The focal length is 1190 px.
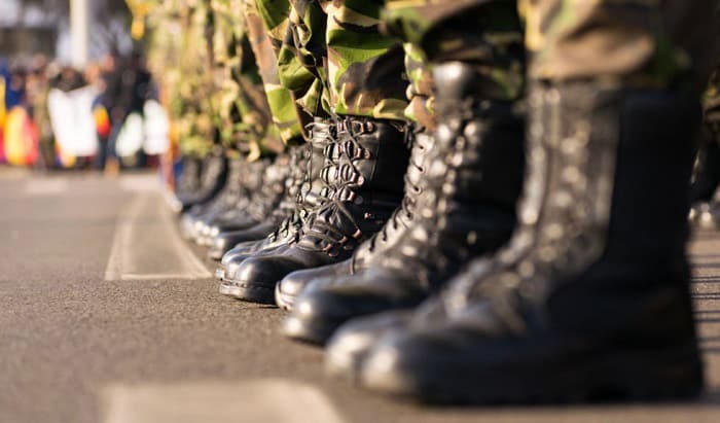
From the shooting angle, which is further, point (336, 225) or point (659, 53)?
point (336, 225)

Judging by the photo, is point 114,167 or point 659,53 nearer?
point 659,53

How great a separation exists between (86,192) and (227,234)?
8.48 meters

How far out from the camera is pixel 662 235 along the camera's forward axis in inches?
71.3

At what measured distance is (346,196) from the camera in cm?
297

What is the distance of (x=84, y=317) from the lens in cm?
287

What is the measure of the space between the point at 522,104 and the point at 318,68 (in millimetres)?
1311

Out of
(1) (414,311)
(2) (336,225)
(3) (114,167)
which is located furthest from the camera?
(3) (114,167)

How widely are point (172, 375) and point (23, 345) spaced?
0.54m

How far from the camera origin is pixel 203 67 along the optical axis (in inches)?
281

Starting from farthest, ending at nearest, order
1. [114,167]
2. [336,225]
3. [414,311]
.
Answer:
[114,167] > [336,225] > [414,311]

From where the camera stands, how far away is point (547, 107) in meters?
1.83

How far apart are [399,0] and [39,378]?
0.94m

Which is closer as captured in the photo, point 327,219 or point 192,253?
point 327,219

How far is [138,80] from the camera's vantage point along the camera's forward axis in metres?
20.8

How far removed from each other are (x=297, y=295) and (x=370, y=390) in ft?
2.59

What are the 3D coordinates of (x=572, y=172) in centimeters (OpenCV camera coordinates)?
(32, -6, 180)

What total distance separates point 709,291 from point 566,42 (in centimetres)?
175

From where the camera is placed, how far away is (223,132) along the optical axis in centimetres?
645

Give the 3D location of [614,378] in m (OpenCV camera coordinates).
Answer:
(0.37, 0.24, 1.75)

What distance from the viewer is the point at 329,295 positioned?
218 centimetres

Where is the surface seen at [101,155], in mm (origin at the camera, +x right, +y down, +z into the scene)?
(-4463, -958, 20594)

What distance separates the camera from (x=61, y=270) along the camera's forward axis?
4.34 m
